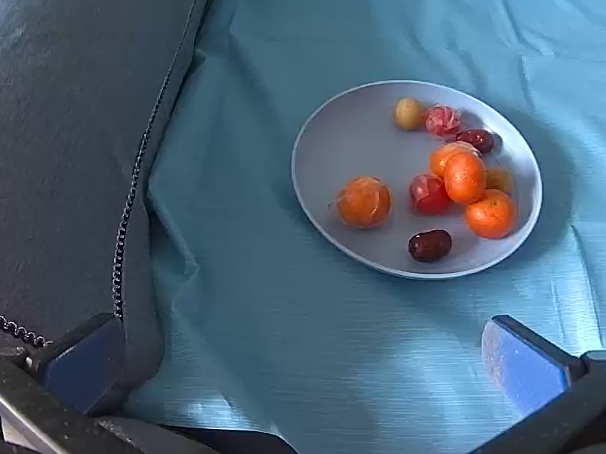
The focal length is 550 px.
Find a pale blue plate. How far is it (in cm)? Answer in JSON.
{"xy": [331, 153], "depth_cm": 44.6}
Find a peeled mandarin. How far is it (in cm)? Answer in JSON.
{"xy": [364, 202], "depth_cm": 39.3}
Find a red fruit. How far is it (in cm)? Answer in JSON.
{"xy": [428, 195], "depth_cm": 40.6}
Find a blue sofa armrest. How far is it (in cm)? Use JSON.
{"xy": [66, 79], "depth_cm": 33.3}
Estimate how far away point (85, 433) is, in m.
0.070
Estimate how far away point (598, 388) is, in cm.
8.2
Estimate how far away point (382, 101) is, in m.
0.480
